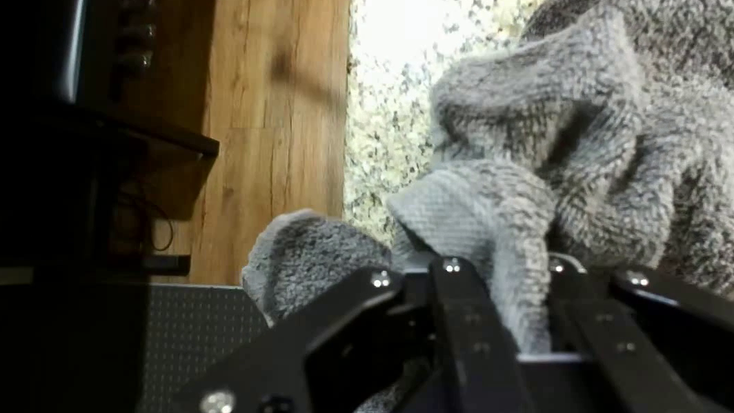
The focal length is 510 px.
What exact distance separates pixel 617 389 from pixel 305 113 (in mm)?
1313

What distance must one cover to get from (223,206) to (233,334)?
1.124 feet

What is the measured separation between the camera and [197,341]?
4.446ft

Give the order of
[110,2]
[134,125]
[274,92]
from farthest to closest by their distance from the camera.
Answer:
[274,92] > [134,125] > [110,2]

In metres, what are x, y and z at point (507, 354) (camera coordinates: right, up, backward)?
(0.025, -0.026, -0.089)

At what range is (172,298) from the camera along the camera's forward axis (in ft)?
4.572

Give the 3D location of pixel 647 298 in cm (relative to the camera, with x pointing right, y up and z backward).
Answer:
(6.4, -2.1, -11.4)

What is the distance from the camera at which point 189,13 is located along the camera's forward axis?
1494 mm

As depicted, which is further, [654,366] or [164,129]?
[164,129]

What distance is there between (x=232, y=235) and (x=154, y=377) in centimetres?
43.1

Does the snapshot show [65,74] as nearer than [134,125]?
Yes

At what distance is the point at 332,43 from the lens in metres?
1.343

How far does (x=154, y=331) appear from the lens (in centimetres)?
139.8

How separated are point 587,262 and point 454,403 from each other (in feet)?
0.295

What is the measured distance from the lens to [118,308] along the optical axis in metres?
1.440

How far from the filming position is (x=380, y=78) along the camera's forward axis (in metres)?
0.395

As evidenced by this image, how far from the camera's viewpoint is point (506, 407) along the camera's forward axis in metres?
0.074

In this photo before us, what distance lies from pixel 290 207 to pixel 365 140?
3.160ft

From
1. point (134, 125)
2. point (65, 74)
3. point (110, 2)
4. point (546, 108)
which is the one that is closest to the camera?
point (546, 108)

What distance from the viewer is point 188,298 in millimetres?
1380

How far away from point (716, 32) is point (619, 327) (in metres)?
0.128

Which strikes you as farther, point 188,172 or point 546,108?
point 188,172

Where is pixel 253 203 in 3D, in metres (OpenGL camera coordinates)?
(-0.304, 0.008, -1.369)
